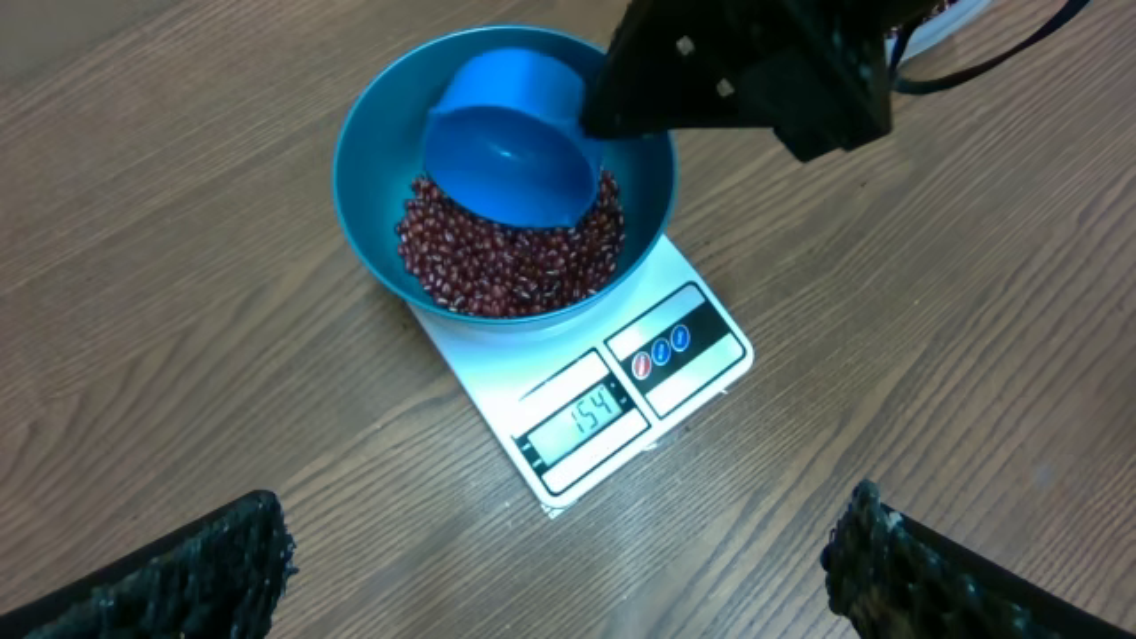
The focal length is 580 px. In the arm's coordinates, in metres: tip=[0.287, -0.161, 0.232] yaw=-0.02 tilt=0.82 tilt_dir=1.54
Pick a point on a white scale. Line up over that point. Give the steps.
White scale: pixel (586, 384)
Spot straight below the gripper: (558, 537)
Error right in the image ≈ 0.014 m
Error up in the image ≈ 0.081 m
Image right, in the arm's axes = (cos(yaw), sin(yaw)) = (cos(-0.02), sin(-0.02)) = (1.000, -0.020)
Image up, in the arm's axes = (-sin(yaw), cos(yaw)) = (0.020, 1.000)
Move = error right * image right + error up * image up = 0.014 * (1.000, -0.020) + 0.081 * (0.020, 1.000) = (0.016, 0.081) m
Goal = tip + move = (0.287, -0.161) + (0.016, 0.081) = (0.303, -0.080) m
Length of the move = sqrt(0.016^2 + 0.081^2) = 0.083 m
Lined up to begin with (within 0.02 m)? 0.083 >= 0.02, so no
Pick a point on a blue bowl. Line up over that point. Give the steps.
Blue bowl: pixel (377, 167)
Spot straight below the gripper: (558, 537)
Error right in the image ≈ -0.101 m
Error up in the image ≈ 0.183 m
Image right, in the arm's axes = (cos(yaw), sin(yaw)) = (cos(-0.02), sin(-0.02)) = (1.000, -0.020)
Image up, in the arm's axes = (-sin(yaw), cos(yaw)) = (0.020, 1.000)
Move = error right * image right + error up * image up = -0.101 * (1.000, -0.020) + 0.183 * (0.020, 1.000) = (-0.097, 0.185) m
Goal = tip + move = (0.287, -0.161) + (-0.097, 0.185) = (0.190, 0.024) m
Length of the move = sqrt((-0.097)^2 + 0.185^2) = 0.209 m
Lined up to begin with (within 0.02 m)? 0.209 >= 0.02, so no
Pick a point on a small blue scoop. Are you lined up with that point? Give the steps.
Small blue scoop: pixel (510, 157)
Spot straight below the gripper: (558, 537)
Error right in the image ≈ -0.028 m
Error up in the image ≈ 0.175 m
Image right, in the arm's axes = (cos(yaw), sin(yaw)) = (cos(-0.02), sin(-0.02)) = (1.000, -0.020)
Image up, in the arm's axes = (-sin(yaw), cos(yaw)) = (0.020, 1.000)
Move = error right * image right + error up * image up = -0.028 * (1.000, -0.020) + 0.175 * (0.020, 1.000) = (-0.025, 0.176) m
Goal = tip + move = (0.287, -0.161) + (-0.025, 0.176) = (0.262, 0.015) m
Length of the move = sqrt((-0.025)^2 + 0.176^2) = 0.178 m
Lined up (within 0.02 m)? 0.178 >= 0.02, so no
